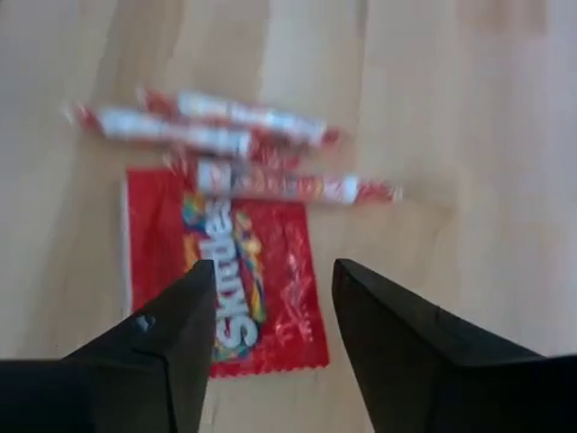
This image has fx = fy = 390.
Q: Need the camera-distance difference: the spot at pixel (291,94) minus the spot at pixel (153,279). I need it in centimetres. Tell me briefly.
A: Around 3.5 cm deeper.
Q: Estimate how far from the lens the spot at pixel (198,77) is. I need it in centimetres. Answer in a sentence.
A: The camera is 17.8 cm from the spot at pixel (198,77).
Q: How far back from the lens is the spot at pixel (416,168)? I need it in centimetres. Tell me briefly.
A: About 17.3 cm from the camera.
